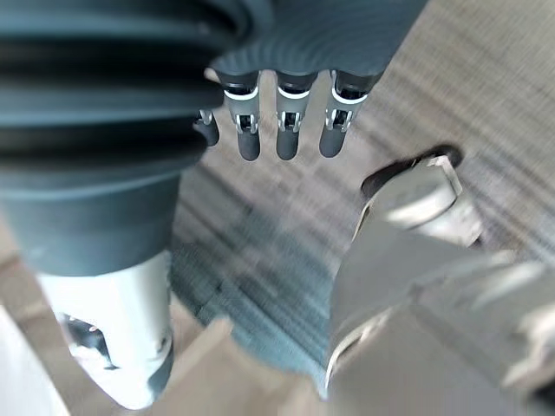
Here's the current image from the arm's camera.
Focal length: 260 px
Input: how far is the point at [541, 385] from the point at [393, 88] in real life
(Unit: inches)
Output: 20.9 in.
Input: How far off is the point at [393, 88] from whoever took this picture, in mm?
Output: 510 mm.
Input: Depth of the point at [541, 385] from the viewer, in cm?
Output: 10.7 cm.
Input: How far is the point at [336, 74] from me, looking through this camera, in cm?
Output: 10.5 cm.
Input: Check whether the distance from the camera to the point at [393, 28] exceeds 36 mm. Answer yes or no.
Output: Yes.
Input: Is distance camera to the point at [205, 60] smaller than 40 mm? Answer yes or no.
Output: No.
